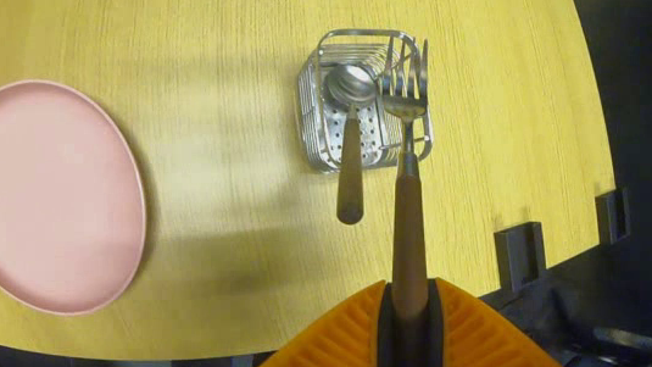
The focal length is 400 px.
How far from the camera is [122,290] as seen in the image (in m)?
0.29

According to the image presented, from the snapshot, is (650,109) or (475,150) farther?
(650,109)

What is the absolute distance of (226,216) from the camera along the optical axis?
33.4 centimetres

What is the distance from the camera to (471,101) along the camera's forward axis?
39.8 cm

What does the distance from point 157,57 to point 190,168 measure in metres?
0.12

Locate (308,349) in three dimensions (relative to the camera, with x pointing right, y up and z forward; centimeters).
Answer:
(-0.7, -5.2, 10.2)

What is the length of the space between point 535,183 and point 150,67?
431 millimetres

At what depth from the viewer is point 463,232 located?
15.54 inches

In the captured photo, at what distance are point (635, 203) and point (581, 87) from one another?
61.8 cm

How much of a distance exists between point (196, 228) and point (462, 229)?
0.26 m

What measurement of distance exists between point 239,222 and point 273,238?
0.108 ft

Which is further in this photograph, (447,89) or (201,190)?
(447,89)

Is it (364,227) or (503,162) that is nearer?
(364,227)

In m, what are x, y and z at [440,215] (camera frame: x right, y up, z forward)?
(0.112, -0.038, 0.387)

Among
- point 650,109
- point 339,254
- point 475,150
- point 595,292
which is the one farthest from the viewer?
point 595,292

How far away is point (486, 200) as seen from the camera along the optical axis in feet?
1.32

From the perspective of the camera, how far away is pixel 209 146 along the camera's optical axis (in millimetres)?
331

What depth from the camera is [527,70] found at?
1.383 ft

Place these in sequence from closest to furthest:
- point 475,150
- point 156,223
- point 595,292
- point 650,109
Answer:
point 156,223 → point 475,150 → point 650,109 → point 595,292

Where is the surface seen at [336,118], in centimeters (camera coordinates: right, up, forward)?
(0.8, 6.1, 32.7)

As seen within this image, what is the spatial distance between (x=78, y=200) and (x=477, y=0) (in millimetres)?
488

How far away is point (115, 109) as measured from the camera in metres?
0.31

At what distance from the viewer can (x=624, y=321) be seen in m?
1.06
